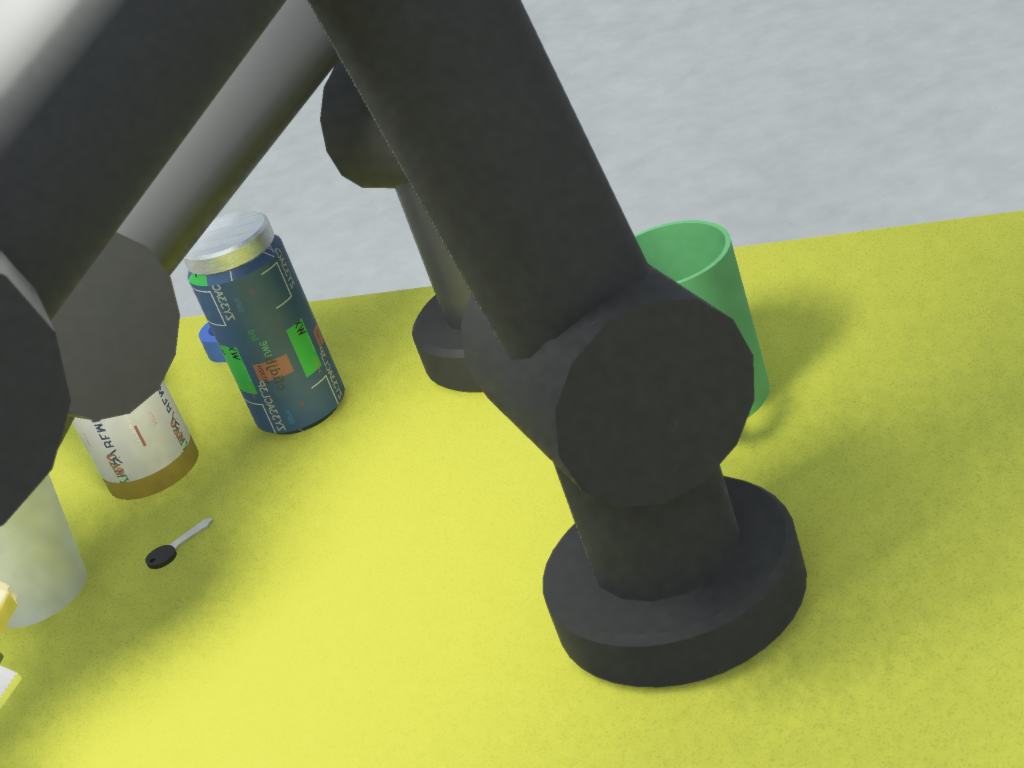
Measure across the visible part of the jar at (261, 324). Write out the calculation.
True span ~ 6.5 cm
Edges: (218, 344), (307, 303)
Span in pixels = sqrt((307 - 218)**2 + (344 - 303)**2) = 98 px
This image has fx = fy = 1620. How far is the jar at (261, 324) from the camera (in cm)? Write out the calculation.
Depth = focal length * true span / span in pixels = 1620 * 6.5 / 98 = 107.4 cm
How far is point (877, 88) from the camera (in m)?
2.79
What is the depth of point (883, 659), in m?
0.76
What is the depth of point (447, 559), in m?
0.94
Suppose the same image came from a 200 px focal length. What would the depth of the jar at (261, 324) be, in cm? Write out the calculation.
Depth = focal length * true span / span in pixels = 200 * 6.5 / 98 = 13.3 cm
